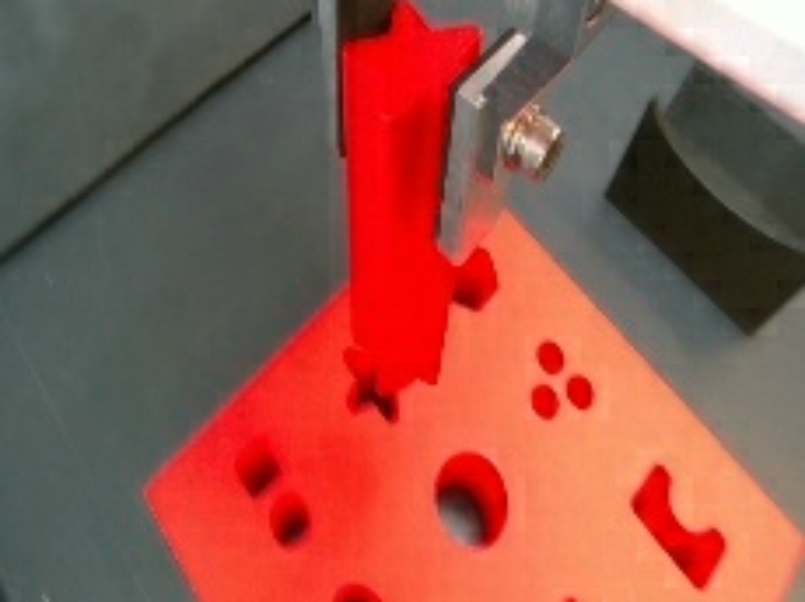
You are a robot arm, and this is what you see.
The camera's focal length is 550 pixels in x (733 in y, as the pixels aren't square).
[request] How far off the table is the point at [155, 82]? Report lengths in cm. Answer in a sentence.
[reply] Measured up from the table, the point at [155, 82] is at 2.4 centimetres.
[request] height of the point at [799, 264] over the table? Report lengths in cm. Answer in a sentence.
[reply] Relative to the table, the height of the point at [799, 264] is 5.9 centimetres.
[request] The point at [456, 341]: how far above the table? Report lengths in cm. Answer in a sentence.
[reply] Relative to the table, the height of the point at [456, 341] is 5.0 centimetres.
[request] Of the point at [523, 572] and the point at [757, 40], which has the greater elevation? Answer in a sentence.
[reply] The one that's higher is the point at [757, 40].
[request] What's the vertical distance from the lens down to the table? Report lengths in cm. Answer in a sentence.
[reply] The camera is 31.8 centimetres above the table.
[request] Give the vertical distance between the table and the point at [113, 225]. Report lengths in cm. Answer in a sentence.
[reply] The point at [113, 225] is 0.0 centimetres above the table.
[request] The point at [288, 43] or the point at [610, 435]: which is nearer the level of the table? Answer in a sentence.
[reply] The one that's lower is the point at [288, 43].
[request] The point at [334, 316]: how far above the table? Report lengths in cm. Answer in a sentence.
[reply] The point at [334, 316] is 4.9 centimetres above the table.
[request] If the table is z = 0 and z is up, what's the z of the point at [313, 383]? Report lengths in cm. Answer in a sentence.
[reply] Relative to the table, the height of the point at [313, 383] is 4.9 centimetres.
